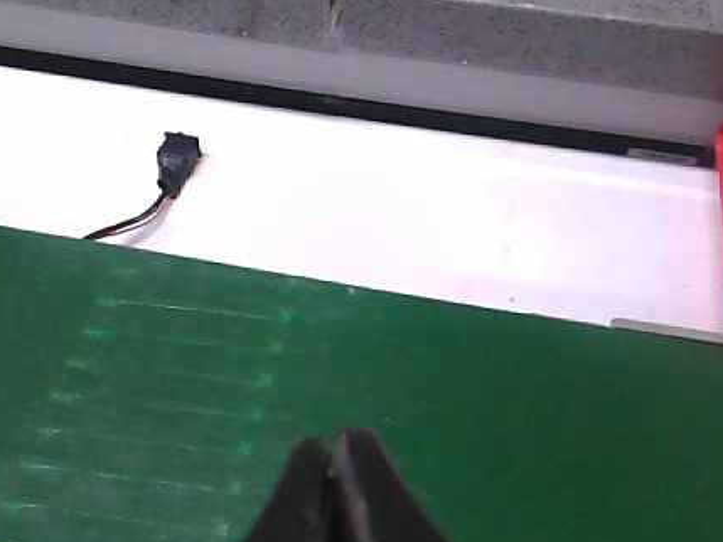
Determine if the small black connector at 181,150 is positioned left of the end effector. (Y/N)
Answer: Y
